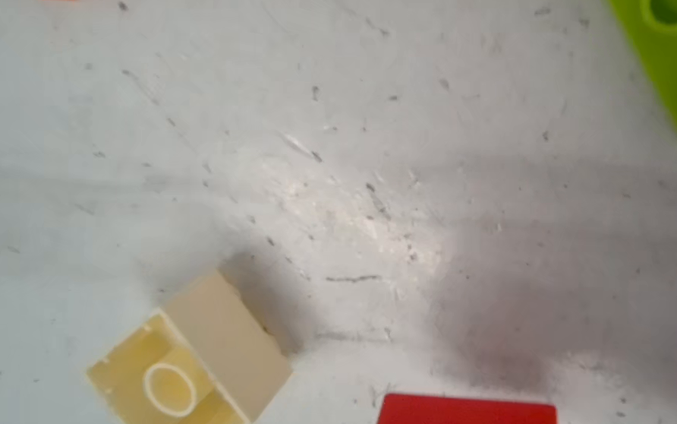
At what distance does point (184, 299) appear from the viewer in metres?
0.12

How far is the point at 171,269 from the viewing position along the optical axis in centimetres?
14.6

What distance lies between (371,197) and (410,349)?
0.04m

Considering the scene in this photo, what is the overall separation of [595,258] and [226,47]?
0.09 meters

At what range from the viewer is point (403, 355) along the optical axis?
0.12m

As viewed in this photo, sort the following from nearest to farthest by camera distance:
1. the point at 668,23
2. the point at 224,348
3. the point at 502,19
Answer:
the point at 668,23 < the point at 502,19 < the point at 224,348

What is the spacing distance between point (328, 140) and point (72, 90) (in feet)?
0.22

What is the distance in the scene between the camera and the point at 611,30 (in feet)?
0.28

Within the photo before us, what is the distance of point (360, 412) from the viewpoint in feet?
0.44

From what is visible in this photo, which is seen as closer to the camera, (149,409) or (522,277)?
(522,277)

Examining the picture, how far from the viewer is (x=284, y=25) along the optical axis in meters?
0.11

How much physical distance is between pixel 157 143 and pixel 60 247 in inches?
1.73

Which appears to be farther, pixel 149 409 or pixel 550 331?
pixel 149 409

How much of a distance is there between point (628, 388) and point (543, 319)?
0.02 m

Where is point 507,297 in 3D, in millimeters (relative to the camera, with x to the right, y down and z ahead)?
(38, 18, 110)

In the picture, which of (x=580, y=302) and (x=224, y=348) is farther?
(x=224, y=348)

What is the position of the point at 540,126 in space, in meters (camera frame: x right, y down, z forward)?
(0.041, -0.016, 0.097)

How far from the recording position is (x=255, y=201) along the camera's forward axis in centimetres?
12.9

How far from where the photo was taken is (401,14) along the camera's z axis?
0.10 m

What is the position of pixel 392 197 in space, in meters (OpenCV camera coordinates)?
(0.013, -0.003, 0.114)

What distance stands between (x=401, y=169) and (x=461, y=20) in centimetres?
3.2

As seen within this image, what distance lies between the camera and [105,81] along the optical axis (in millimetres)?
136

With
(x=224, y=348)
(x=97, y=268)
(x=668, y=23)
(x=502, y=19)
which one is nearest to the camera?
(x=668, y=23)
